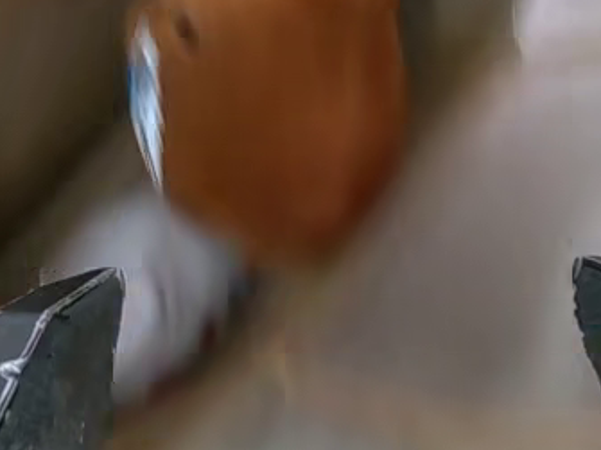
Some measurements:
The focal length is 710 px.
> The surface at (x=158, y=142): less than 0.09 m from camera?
no
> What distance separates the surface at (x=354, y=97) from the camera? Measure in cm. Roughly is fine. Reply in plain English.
Seen from the camera, the surface at (x=354, y=97) lies at a depth of 17 cm.
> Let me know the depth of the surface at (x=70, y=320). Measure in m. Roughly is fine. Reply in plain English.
From the viewpoint of this photo, the surface at (x=70, y=320) is 0.08 m away.
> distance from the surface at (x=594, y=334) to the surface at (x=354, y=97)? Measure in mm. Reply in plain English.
The distance of the surface at (x=594, y=334) from the surface at (x=354, y=97) is about 86 mm.
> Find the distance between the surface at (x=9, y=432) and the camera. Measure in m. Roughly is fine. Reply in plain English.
Looking through the camera, the surface at (x=9, y=432) is about 0.06 m away.
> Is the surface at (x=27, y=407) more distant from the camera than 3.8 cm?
yes
